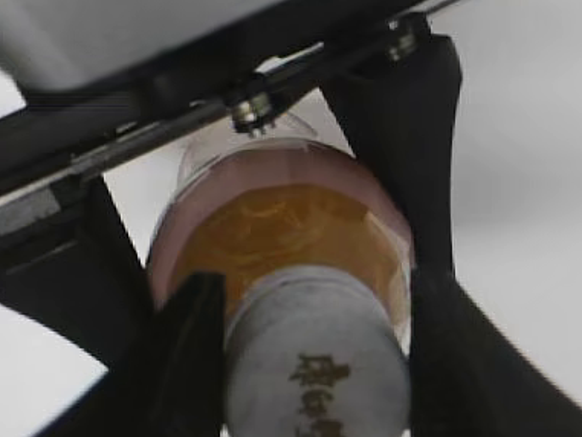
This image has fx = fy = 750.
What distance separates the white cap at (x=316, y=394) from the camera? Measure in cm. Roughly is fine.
11 centimetres
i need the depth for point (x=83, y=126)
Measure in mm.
140 millimetres
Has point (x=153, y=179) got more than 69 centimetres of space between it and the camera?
no
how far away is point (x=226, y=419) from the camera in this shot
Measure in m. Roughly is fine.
0.12 metres
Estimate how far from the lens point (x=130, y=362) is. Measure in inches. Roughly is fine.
4 inches
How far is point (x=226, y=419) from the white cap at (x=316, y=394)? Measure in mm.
14 millimetres
